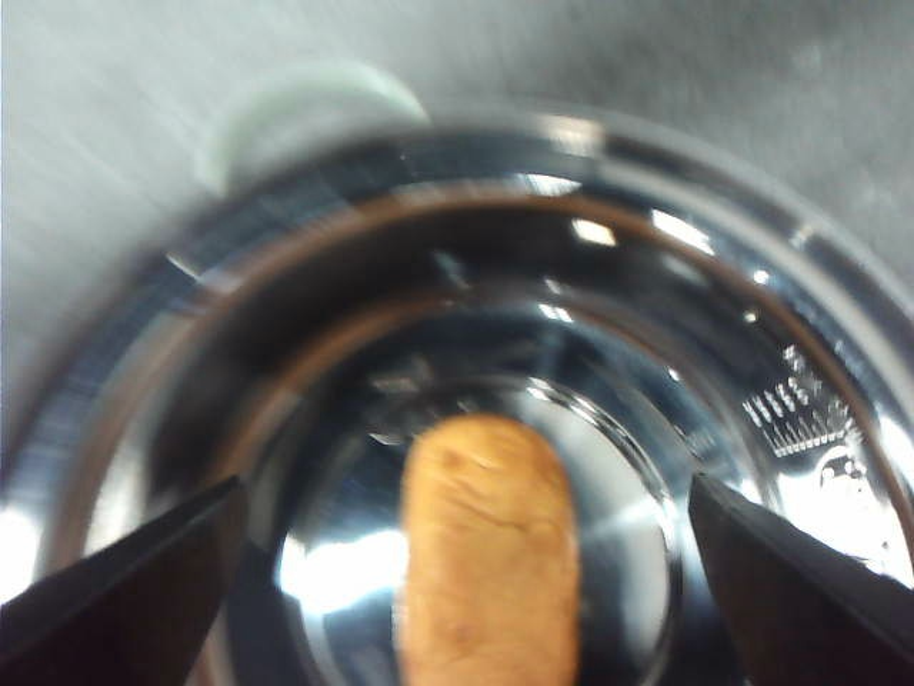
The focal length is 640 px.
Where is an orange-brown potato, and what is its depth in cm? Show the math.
Pixel: (487, 618)
Edges: (410, 550), (576, 550)
Size in the image = 576 - 410 = 166 px
Physical size ≈ 4.4 cm
Distance from the camera = focal length * physical size / size in the image = 640 * 4.4 / 166 = 17.0 cm
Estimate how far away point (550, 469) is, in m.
0.180
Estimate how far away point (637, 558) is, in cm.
22.5
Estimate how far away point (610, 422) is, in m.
0.228
